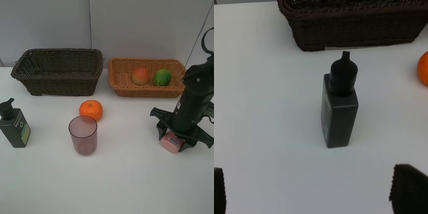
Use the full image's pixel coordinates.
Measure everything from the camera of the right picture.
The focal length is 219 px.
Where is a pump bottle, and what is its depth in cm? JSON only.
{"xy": [339, 111], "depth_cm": 29.4}
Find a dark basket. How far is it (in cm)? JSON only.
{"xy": [356, 27], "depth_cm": 44.7}
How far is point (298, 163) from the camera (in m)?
0.348
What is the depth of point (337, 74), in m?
0.283
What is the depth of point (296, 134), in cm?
38.0
